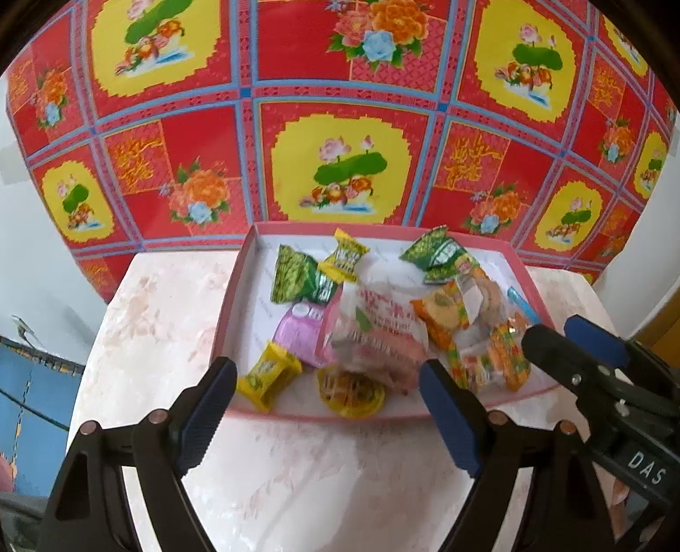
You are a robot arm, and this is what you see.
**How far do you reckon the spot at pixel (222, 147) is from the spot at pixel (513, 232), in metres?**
Roughly 0.313 metres in a straight line.

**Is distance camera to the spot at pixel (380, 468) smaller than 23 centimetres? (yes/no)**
Yes.

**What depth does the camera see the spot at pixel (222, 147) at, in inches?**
Roughly 7.3 inches.

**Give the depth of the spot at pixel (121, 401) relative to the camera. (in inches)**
Somewhere near 5.5 inches.

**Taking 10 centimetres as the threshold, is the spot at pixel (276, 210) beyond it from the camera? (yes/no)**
Yes.

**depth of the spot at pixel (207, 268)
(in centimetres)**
The depth is 24.2 centimetres.

